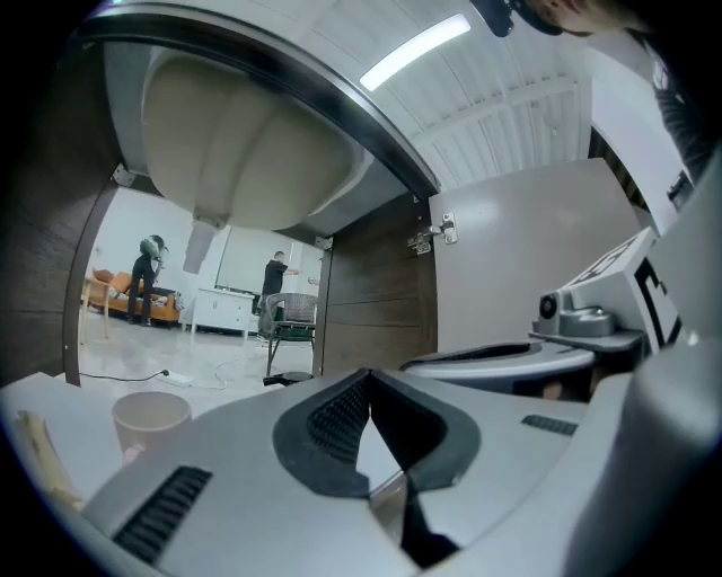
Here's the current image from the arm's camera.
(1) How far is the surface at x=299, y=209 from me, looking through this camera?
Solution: 33.4 centimeters
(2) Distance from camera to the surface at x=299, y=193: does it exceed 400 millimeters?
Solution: No
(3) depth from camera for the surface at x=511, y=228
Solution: 20.9 centimeters
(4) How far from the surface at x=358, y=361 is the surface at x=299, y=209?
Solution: 38.5 centimeters
